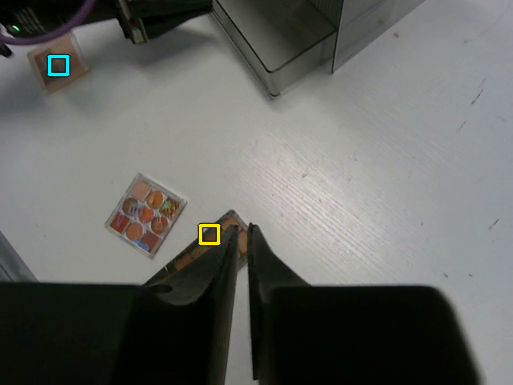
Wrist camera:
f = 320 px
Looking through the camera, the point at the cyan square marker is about 40.7 cm away.
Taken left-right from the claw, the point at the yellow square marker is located 4.4 cm left.
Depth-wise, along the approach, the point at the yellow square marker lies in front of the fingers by 9.6 cm.
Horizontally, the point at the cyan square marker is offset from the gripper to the left.
